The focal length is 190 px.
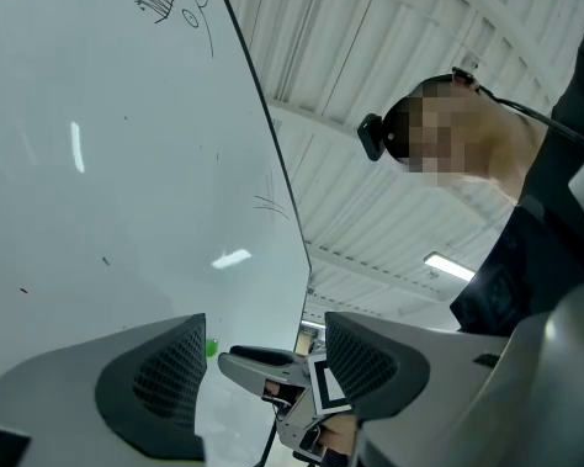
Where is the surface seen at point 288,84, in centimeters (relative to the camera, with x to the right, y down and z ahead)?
(0.1, -120.4, 125.0)

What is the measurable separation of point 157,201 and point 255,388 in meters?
0.238

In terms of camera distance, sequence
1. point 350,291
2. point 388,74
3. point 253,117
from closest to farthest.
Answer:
point 253,117 < point 388,74 < point 350,291

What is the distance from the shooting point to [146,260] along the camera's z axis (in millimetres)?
153

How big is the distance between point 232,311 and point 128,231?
22.3 cm

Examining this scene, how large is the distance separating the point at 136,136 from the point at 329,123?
155.3 centimetres

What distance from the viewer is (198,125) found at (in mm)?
211

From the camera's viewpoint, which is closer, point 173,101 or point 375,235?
point 173,101

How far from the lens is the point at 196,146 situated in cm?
21.2

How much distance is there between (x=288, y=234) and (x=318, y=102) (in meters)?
1.333

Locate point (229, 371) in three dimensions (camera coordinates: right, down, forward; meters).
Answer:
(-0.074, 0.176, 0.198)

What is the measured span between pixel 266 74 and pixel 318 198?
4.530 ft

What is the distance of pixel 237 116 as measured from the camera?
29.8 centimetres

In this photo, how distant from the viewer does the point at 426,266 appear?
2.682 m

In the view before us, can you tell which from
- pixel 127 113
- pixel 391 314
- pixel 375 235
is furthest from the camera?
pixel 391 314

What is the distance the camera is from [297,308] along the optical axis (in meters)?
0.745

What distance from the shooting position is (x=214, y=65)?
224 millimetres

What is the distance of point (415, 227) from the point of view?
7.050 ft

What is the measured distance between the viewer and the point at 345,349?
3.15 inches

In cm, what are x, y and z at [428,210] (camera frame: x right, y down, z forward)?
(157.6, -25.1, 192.0)

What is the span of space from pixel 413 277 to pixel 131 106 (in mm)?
3763

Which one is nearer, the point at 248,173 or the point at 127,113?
the point at 127,113

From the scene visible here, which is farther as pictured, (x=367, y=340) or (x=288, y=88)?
(x=288, y=88)
